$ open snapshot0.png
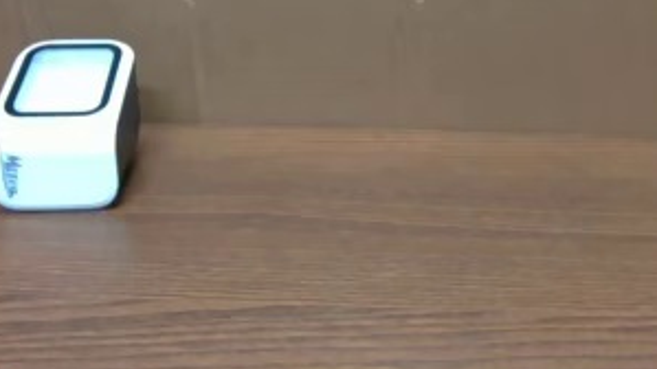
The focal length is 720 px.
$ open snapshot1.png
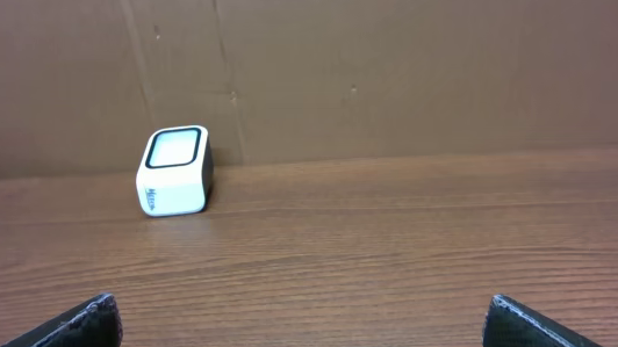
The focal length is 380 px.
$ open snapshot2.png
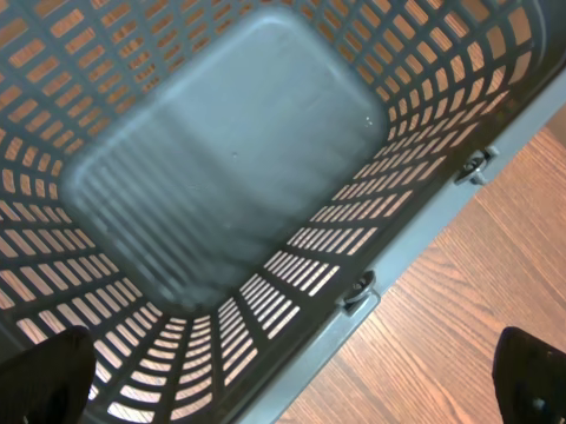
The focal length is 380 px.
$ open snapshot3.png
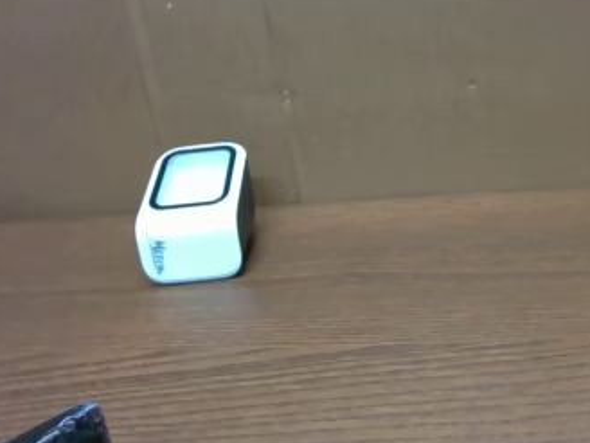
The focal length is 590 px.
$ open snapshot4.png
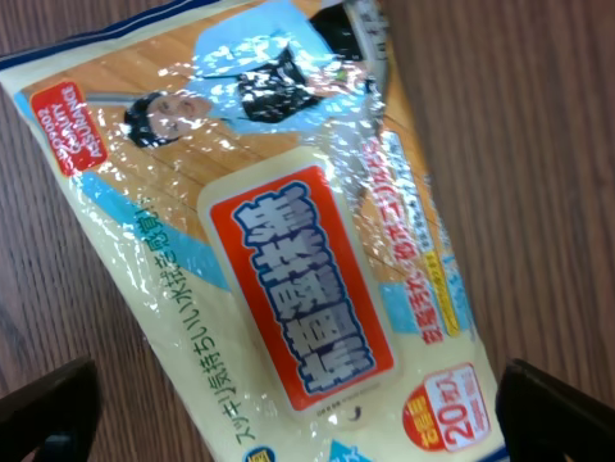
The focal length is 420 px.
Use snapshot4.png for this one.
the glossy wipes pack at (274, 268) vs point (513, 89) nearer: glossy wipes pack at (274, 268)
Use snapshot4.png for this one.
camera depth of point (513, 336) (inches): 7.9
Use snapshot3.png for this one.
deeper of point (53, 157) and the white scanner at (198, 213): point (53, 157)
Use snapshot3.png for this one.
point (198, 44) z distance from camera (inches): 24.0
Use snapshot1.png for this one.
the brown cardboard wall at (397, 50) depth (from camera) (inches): 21.7
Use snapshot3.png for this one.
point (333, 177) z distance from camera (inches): 25.2
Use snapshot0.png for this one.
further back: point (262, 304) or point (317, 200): point (317, 200)
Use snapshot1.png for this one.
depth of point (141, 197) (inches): 19.5
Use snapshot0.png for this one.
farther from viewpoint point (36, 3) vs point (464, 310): point (36, 3)
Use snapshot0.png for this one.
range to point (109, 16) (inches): 24.6
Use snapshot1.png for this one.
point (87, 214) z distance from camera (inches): 21.2
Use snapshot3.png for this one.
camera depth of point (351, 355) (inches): 15.8
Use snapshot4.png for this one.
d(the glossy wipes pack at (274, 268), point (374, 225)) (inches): 1.5
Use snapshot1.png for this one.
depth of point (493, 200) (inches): 18.6
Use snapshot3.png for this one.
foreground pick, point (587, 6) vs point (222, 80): point (587, 6)
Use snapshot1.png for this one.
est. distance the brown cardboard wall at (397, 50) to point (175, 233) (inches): 15.7
